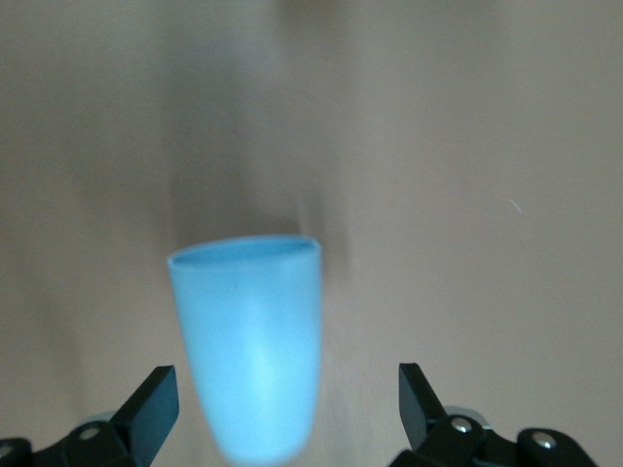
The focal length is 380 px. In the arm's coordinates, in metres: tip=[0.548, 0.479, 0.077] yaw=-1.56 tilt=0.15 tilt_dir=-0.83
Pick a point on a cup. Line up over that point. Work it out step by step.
Cup: pixel (251, 341)
Spot straight below the gripper: (287, 363)
Gap right in the picture ≈ -0.016 m
Gap up in the picture ≈ 0.013 m
Picture right, in the arm's axes = (cos(yaw), sin(yaw)) = (cos(-1.56), sin(-1.56)) = (0.011, -1.000)
Picture up, in the arm's axes = (-sin(yaw), cos(yaw)) = (1.000, 0.011)
Move = gap right · picture right + gap up · picture up = -0.016 · (0.011, -1.000) + 0.013 · (1.000, 0.011) = (0.013, 0.016) m
Goal = tip + move = (0.548, 0.479) + (0.013, 0.016) = (0.561, 0.495) m
Length of the move = √(0.013² + 0.016²) = 0.021 m
Lined up before the move (within 0.02 m)? 0.021 ≥ 0.02, so no
